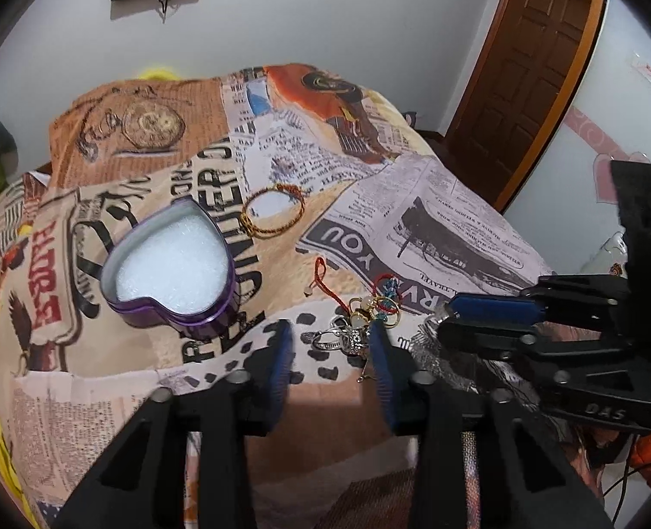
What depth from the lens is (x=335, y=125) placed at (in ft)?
1.556

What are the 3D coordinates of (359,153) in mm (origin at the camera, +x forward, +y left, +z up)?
(365, -50, 164)

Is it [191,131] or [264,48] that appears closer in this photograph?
[191,131]

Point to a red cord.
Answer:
[334, 297]

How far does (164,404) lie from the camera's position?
5.9cm

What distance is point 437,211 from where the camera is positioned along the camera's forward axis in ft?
0.902

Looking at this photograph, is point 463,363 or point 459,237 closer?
point 463,363

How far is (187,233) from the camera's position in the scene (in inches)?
6.97

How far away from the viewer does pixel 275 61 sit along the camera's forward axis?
40.60 inches

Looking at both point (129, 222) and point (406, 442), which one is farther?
point (129, 222)

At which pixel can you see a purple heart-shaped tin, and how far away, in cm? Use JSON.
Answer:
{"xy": [169, 261], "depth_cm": 16.4}

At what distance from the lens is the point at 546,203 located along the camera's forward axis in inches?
33.05

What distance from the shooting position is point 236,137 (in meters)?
0.295

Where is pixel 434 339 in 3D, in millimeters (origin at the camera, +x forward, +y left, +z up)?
(144, -65, -45)

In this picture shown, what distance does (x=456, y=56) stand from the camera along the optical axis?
1329mm

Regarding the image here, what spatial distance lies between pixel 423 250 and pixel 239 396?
0.185 m

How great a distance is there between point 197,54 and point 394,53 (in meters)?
1.142

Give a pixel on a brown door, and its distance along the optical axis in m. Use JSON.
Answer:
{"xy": [525, 82], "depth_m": 1.050}

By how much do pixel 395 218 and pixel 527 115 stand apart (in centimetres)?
184.4

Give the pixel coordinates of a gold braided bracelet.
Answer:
[273,213]

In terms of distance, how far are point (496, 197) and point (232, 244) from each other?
6.446ft
